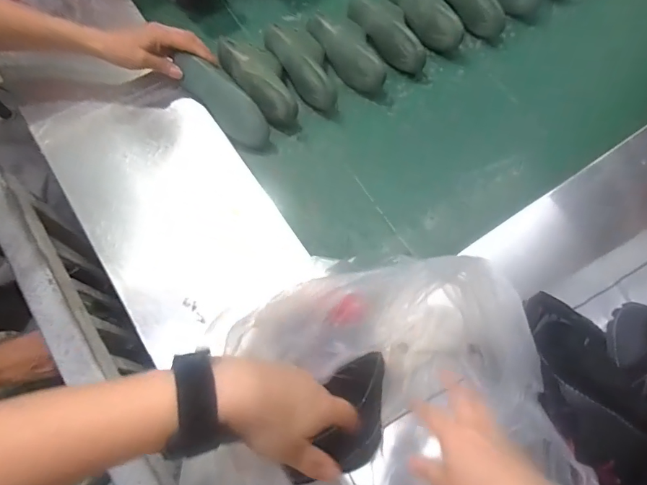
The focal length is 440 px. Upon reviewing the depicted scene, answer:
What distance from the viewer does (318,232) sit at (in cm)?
66.5

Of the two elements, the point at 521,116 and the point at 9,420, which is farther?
the point at 521,116

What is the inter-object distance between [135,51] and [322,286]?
1.649ft

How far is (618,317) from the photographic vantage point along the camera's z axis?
1.738 feet

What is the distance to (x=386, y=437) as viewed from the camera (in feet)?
1.657

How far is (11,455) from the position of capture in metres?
0.230

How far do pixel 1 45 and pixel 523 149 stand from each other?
807mm

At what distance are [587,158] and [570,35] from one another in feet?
0.959

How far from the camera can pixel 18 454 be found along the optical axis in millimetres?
231

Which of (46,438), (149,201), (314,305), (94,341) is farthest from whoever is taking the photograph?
(149,201)

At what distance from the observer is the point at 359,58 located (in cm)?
72.7

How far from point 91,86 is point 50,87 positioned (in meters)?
0.066

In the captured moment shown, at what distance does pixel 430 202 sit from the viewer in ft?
2.182

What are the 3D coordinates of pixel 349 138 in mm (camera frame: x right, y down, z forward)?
(46, -170, 734)

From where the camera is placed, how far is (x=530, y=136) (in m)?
0.689

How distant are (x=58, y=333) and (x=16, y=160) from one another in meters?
0.456

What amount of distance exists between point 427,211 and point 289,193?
214 millimetres

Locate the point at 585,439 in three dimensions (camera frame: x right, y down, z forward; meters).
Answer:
(0.249, 0.186, 0.382)

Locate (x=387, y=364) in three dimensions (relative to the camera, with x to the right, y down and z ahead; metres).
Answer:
(0.085, 0.159, 0.554)

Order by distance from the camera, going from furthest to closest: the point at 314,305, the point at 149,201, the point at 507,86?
the point at 507,86, the point at 149,201, the point at 314,305

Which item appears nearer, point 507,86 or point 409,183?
point 409,183

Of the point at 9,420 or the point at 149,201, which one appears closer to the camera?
the point at 9,420

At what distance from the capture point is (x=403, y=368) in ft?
1.790
